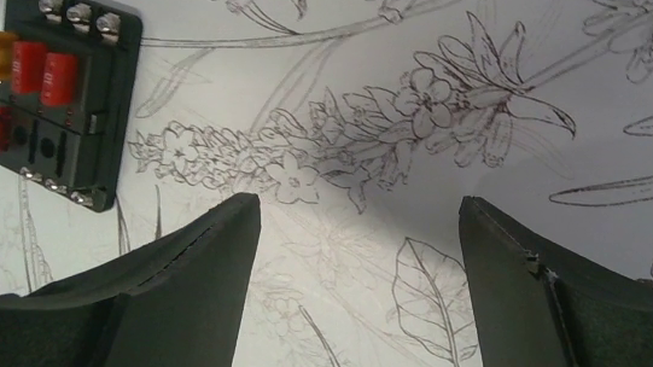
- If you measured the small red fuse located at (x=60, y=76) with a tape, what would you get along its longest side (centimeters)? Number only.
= 1.9
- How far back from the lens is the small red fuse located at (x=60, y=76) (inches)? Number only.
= 6.7
